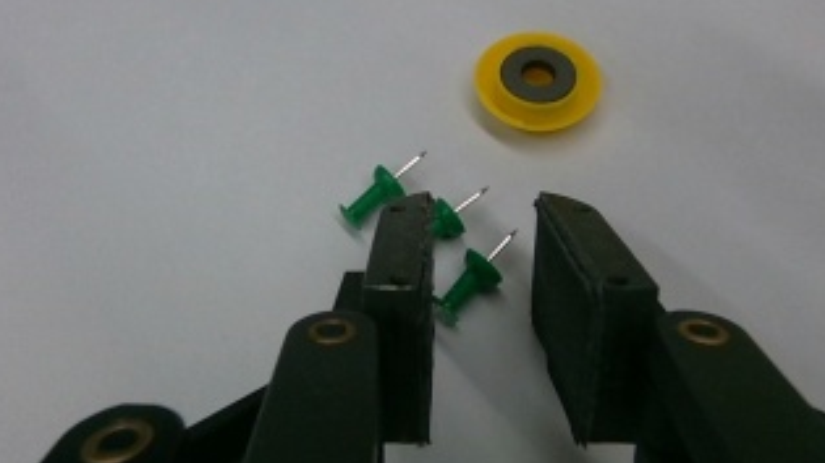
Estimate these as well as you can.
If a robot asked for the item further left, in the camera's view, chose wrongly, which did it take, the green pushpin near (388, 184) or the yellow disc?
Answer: The yellow disc
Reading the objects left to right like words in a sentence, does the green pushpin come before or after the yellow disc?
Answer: Before
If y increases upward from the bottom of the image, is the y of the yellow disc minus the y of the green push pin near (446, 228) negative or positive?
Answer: Positive
